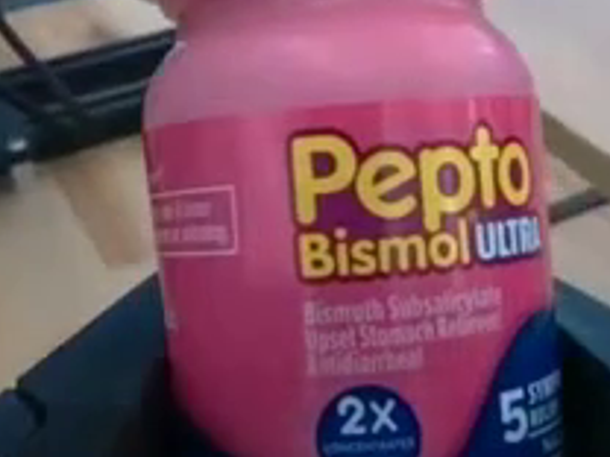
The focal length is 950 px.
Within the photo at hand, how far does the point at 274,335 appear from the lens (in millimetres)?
77

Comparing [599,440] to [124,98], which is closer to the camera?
[599,440]

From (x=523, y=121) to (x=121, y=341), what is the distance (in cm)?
4.0

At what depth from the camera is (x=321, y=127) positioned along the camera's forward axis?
0.07 meters

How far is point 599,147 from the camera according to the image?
26.5cm

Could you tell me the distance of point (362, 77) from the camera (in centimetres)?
7.5

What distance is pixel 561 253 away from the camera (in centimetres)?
45.5

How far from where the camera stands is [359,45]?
0.250ft

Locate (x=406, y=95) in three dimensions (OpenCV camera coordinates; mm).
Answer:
(8, -11, 76)

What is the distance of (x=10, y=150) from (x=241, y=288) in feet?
1.39

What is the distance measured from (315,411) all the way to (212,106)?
0.03 m

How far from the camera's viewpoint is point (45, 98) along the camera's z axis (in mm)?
527

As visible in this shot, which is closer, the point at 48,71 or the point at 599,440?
the point at 599,440

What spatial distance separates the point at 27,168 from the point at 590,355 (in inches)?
17.69

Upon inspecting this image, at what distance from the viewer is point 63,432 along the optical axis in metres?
0.07

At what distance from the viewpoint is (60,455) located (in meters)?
0.07

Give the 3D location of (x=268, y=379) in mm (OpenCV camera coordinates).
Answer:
(-3, 12, 77)

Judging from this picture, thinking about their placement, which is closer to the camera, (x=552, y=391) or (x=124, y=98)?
(x=552, y=391)

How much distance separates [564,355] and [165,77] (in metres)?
0.04

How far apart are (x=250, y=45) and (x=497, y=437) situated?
0.04m

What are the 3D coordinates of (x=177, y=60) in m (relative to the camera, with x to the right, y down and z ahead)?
(-0.011, -0.015, 0.084)
